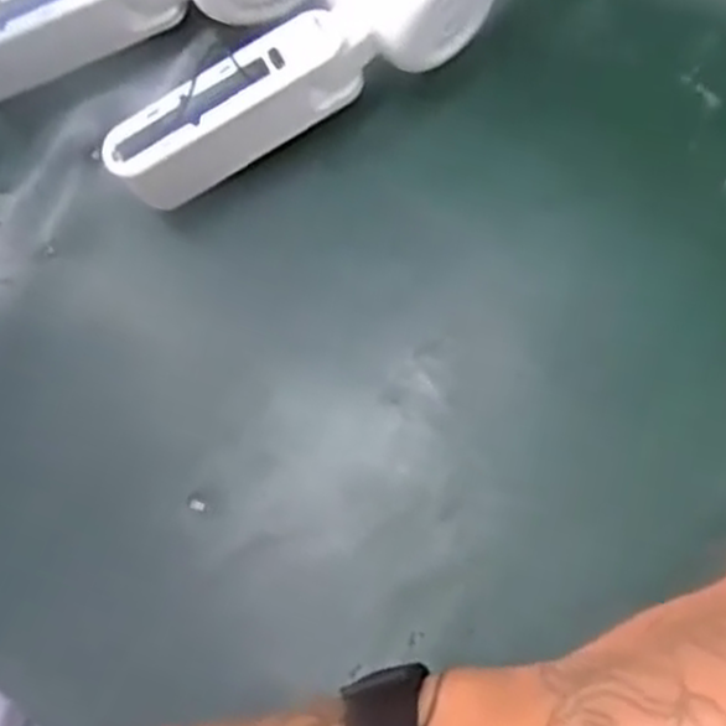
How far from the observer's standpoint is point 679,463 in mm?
351

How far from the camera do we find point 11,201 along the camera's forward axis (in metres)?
0.425

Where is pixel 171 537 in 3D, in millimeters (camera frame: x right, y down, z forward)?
(-70, 64, 372)

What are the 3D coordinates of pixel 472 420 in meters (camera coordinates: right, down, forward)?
(0.041, 0.021, 0.371)

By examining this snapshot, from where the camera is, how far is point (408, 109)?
1.346 ft

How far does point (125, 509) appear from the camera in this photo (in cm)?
37.6

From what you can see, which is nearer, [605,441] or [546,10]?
[605,441]

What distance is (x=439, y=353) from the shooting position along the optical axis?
1.252ft

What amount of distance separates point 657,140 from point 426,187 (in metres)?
0.093

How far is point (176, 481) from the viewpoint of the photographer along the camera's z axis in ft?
1.237

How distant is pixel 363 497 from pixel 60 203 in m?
0.176

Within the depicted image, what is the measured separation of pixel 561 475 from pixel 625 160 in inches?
5.06

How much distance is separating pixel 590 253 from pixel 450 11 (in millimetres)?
109

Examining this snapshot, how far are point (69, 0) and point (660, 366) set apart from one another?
0.878 feet

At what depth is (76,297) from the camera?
403mm

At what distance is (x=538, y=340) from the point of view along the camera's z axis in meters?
0.375

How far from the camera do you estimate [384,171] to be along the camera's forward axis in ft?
1.329

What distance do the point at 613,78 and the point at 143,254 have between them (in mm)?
203

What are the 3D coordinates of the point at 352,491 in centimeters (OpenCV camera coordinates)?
(-0.4, 4.7, 37.1)

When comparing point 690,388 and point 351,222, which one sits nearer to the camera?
point 690,388

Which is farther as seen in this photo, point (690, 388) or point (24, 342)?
point (24, 342)
